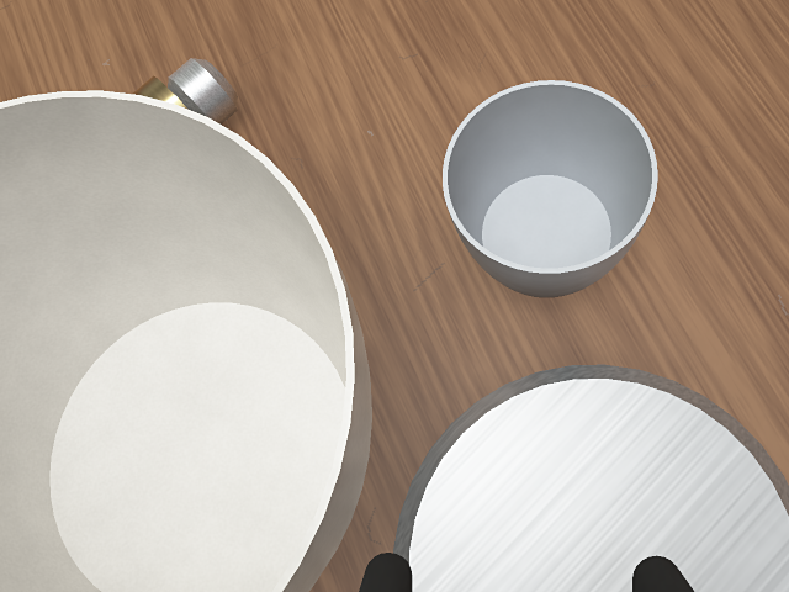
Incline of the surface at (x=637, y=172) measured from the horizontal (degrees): 84°
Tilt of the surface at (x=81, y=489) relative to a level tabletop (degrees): 0°
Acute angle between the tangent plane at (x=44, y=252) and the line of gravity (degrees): 11°
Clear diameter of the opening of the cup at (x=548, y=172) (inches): 2 in
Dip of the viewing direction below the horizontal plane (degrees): 69°
